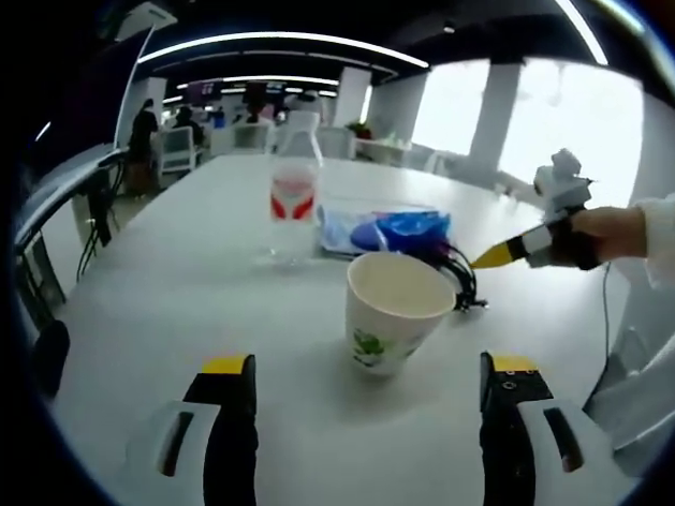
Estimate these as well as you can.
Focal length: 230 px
- Quick one: depth of the spot at (465,97), in cm? Round it. Just the number.
= 253
- What depth would a depth sensor at the camera report for the spot at (197,138), in cm? Round it. Just the number.
= 211
- How far away does the white desk at pixel (189,296) sit from the point where this was shot, in cm? Round it. Just the number.
= 21
